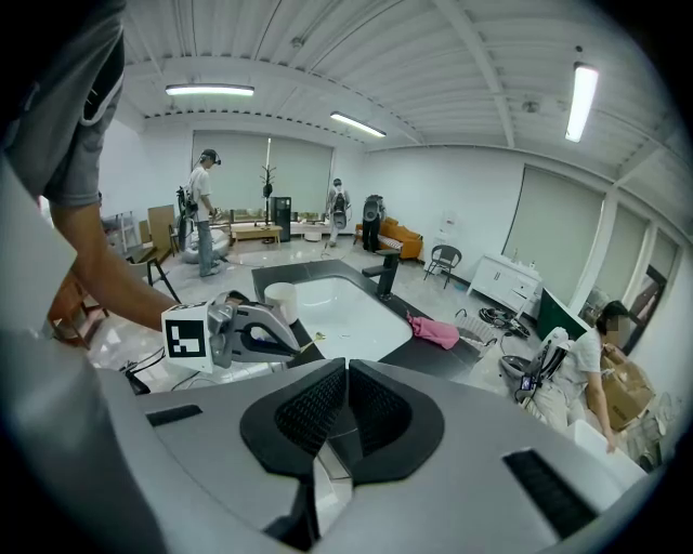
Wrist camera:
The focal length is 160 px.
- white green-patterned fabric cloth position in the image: not visible
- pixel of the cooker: can't see any cooker
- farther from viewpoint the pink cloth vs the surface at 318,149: the surface at 318,149
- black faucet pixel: 384,271
